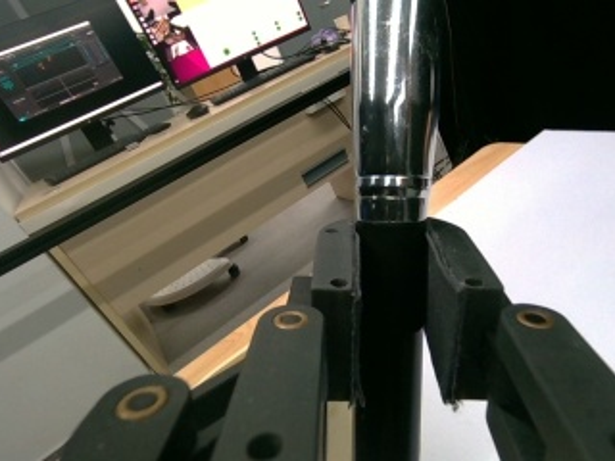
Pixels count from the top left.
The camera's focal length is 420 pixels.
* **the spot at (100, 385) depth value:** 1401 millimeters.
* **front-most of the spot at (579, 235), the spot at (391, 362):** The spot at (391, 362).
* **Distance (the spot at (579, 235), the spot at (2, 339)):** 1442 millimeters.
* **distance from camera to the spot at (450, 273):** 79 millimeters.
